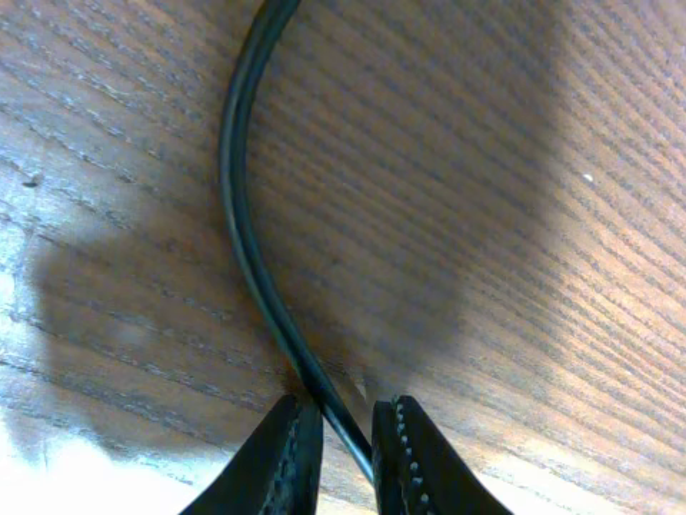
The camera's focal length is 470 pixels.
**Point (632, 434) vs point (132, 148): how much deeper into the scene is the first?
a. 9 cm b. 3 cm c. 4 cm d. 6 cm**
d

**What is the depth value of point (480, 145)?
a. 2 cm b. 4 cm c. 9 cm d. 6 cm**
c

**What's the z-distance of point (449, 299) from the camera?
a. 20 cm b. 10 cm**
b

